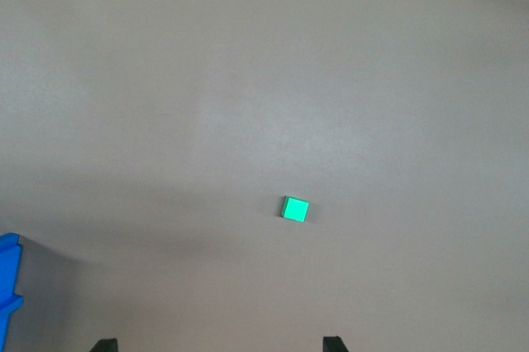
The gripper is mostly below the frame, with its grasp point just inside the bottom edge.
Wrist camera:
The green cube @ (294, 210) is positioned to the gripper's right.
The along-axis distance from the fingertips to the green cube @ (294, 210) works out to 43.1 cm.
